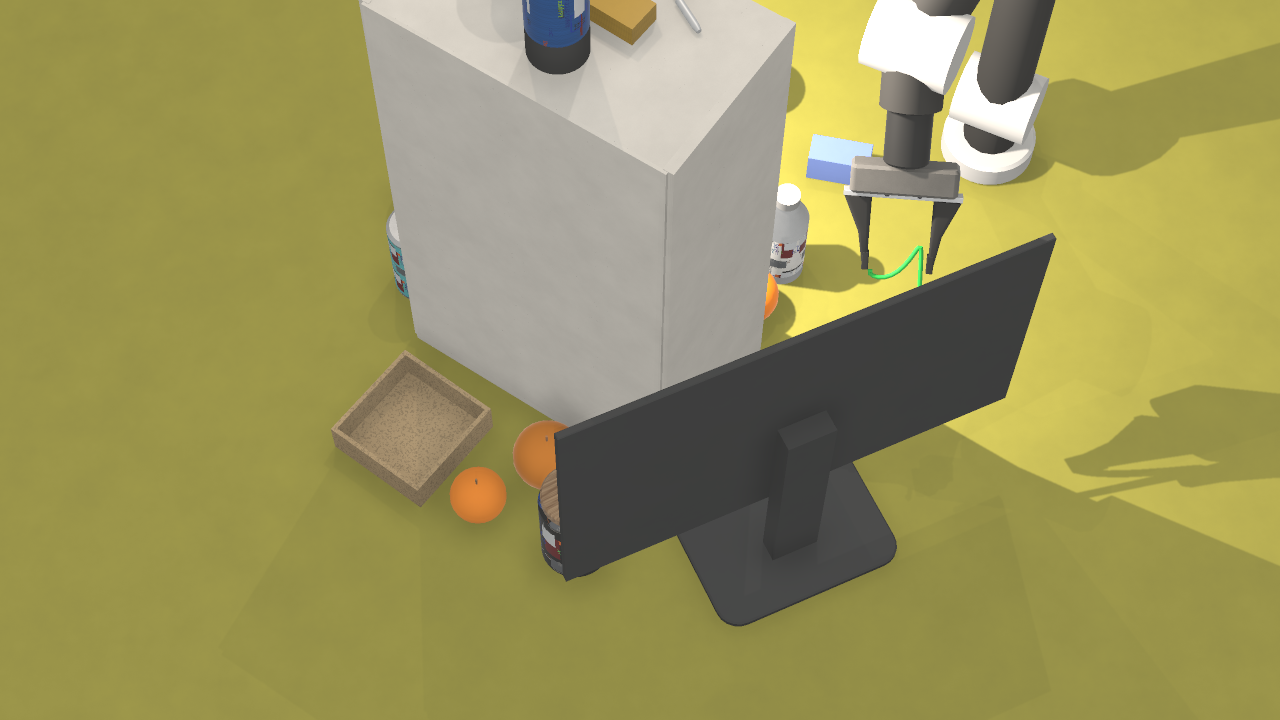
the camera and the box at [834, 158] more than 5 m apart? No
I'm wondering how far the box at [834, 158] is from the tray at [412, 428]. Around 0.61 m, point to point.
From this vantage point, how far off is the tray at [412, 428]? 2.49 m.
